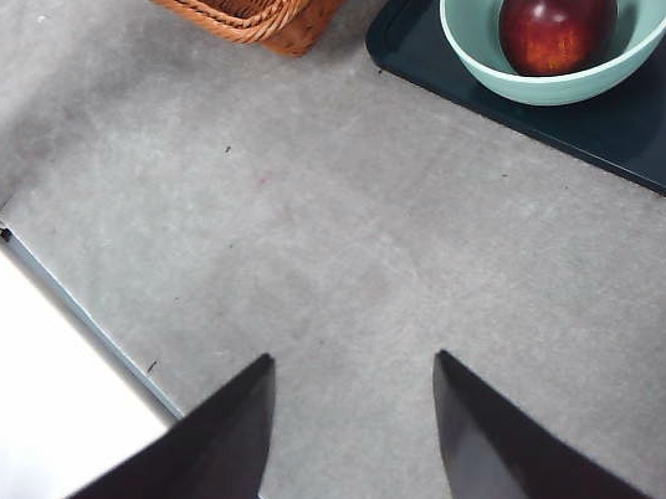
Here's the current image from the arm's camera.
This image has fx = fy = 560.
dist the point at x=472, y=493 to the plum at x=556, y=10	26.1 cm
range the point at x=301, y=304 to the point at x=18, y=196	29.1 cm
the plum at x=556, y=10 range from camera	27.8 cm
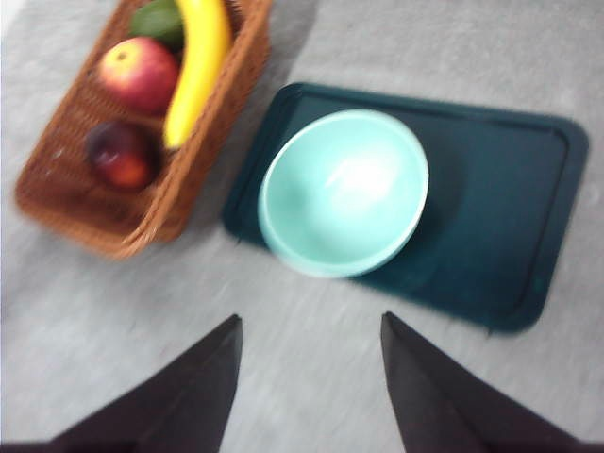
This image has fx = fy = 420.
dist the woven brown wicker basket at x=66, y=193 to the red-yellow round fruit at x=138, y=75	15.2 cm
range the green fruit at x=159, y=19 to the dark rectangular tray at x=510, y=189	38.1 cm
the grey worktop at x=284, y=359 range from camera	33.3 cm
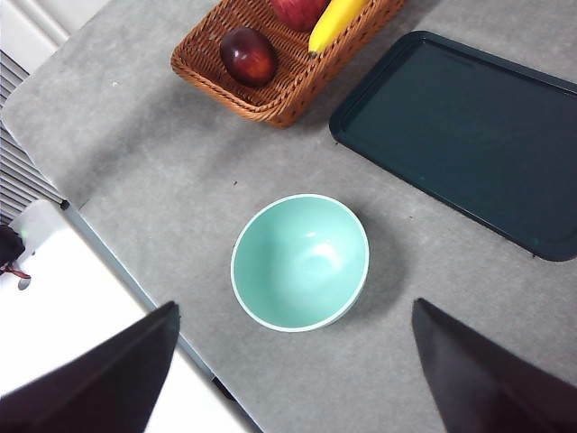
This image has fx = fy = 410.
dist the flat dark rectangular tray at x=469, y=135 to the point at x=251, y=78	25.3 cm
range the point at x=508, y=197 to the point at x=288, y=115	23.5 cm
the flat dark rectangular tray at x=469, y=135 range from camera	39.4 cm
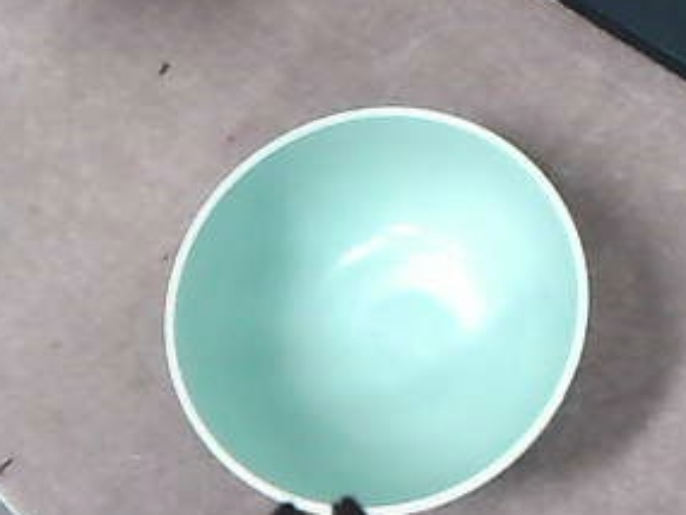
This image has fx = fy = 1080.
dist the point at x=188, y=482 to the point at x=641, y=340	15.2 cm
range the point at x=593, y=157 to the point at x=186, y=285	14.1 cm
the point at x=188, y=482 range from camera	35.7 cm
